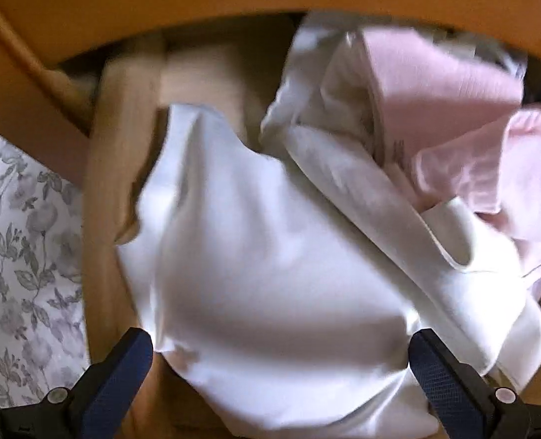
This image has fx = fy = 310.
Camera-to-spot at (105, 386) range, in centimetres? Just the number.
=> 6.9
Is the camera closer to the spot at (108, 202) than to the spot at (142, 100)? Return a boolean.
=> True
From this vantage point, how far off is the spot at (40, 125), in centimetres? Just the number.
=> 11.3
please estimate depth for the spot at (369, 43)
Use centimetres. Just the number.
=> 11.2
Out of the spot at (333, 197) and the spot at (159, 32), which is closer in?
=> spot at (333, 197)
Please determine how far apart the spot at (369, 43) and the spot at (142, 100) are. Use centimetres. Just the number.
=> 12.9
